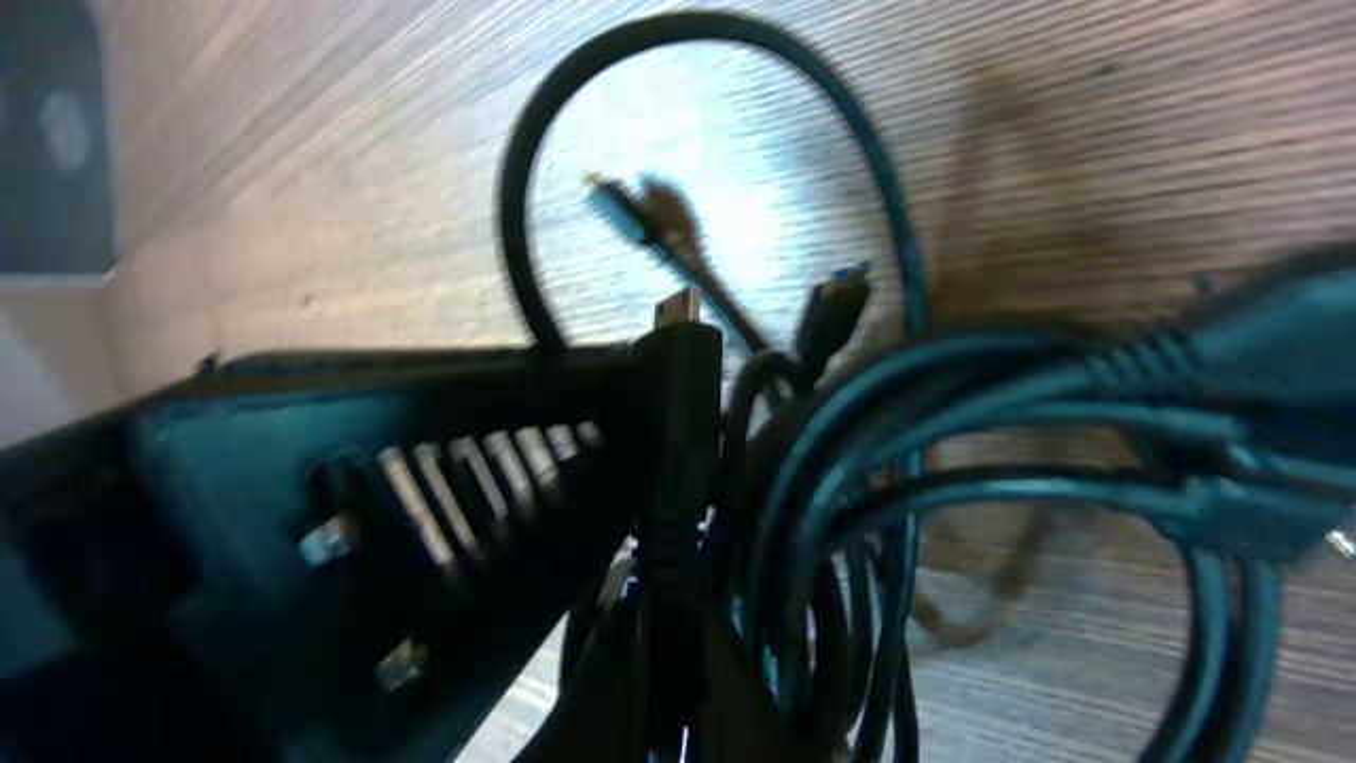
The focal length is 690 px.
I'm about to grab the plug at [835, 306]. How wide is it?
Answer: I'd say 1.3 cm.
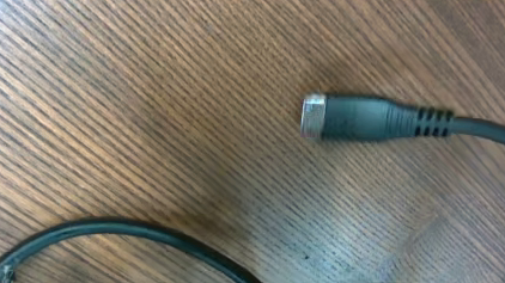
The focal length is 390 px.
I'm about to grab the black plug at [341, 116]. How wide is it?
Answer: I'd say 1.5 cm.
